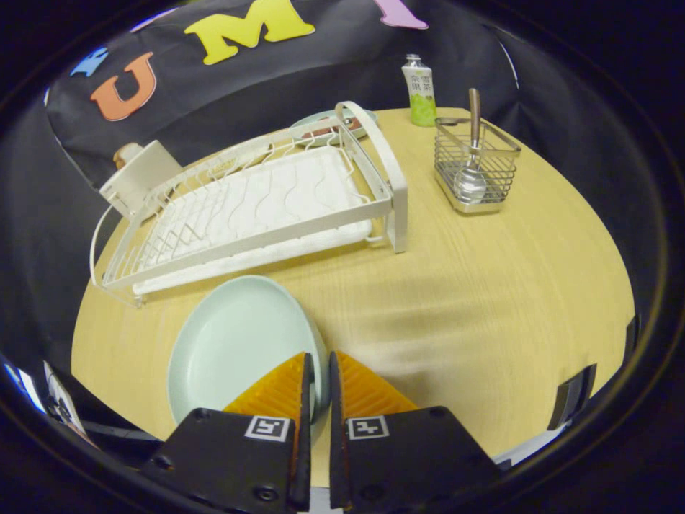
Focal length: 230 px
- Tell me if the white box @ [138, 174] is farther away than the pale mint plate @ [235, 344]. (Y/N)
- Y.
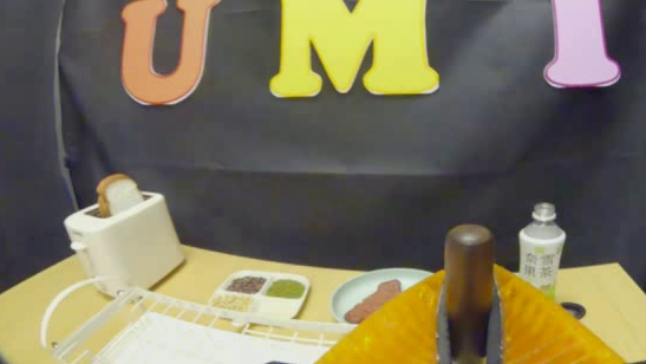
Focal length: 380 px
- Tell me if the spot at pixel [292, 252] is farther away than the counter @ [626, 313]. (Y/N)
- Y.
